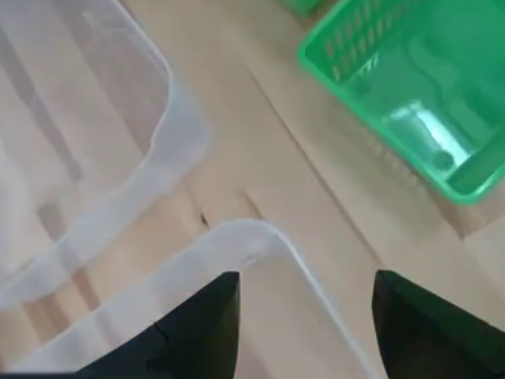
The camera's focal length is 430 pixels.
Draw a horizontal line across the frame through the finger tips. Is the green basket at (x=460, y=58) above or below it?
above
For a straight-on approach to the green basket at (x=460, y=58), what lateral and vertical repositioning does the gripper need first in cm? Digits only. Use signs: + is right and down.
(10.1, -5.6)
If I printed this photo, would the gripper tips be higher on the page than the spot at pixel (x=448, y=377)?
yes
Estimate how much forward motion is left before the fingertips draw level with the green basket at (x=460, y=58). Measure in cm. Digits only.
17.4
